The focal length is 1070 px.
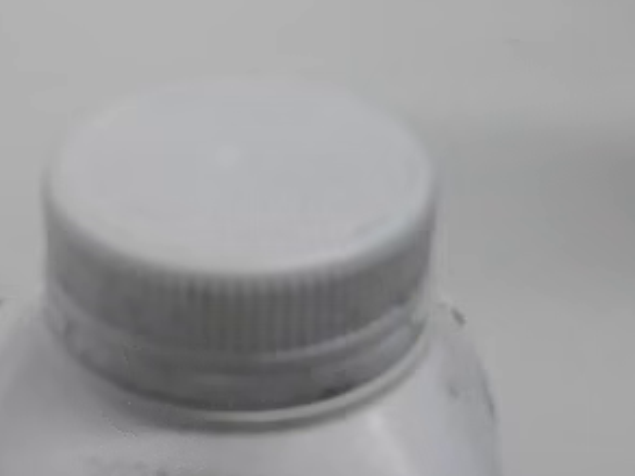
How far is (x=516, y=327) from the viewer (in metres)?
0.297

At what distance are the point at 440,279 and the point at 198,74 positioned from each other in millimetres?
166

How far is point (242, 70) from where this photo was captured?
44.2cm

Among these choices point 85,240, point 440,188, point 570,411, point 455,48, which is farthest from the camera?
point 455,48

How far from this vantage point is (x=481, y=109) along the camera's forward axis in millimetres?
415

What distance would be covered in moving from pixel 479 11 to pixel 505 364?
263 mm

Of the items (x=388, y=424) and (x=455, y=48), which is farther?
(x=455, y=48)

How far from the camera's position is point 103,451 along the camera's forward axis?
0.098 m

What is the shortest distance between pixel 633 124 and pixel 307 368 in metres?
0.336

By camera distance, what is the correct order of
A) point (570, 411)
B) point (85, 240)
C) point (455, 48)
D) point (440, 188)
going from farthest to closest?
1. point (455, 48)
2. point (440, 188)
3. point (570, 411)
4. point (85, 240)

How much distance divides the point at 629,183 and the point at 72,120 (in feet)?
0.648

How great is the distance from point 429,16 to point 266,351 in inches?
16.63

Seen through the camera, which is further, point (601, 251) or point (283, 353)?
point (601, 251)

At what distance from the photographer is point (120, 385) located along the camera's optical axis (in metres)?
0.099

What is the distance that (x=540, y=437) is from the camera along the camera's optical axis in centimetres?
26.0

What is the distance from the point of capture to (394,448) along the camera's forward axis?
103 mm

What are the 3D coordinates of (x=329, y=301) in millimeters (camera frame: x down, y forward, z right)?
(6, 94, 1)

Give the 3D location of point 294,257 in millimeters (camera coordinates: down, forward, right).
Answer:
(2, 92, -2)

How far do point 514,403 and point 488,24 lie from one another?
26.3cm

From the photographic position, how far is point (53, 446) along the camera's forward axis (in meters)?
0.099

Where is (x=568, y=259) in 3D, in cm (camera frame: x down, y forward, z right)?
(0.7, 32.9, 7.4)

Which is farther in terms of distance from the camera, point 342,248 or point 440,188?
point 440,188

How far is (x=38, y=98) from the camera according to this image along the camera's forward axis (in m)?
0.411
